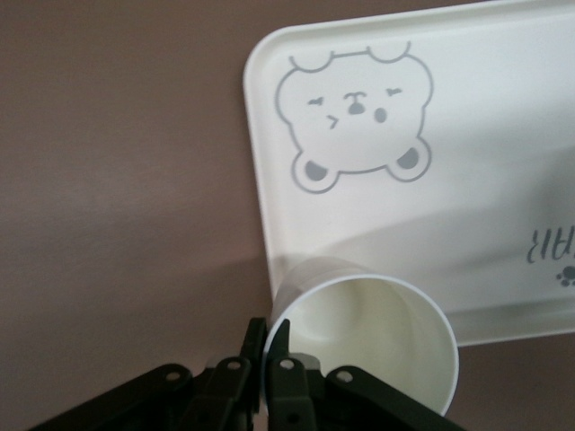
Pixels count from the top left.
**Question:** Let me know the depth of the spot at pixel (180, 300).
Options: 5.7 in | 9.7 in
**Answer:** 9.7 in

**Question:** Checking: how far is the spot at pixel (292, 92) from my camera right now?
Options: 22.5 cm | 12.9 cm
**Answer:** 22.5 cm

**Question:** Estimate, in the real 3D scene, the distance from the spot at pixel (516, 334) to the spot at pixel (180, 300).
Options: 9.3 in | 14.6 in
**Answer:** 9.3 in

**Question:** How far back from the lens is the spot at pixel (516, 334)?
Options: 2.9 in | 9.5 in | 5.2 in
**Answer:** 9.5 in

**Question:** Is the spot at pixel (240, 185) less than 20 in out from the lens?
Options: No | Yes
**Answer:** Yes

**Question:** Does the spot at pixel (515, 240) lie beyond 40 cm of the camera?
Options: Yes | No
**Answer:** No

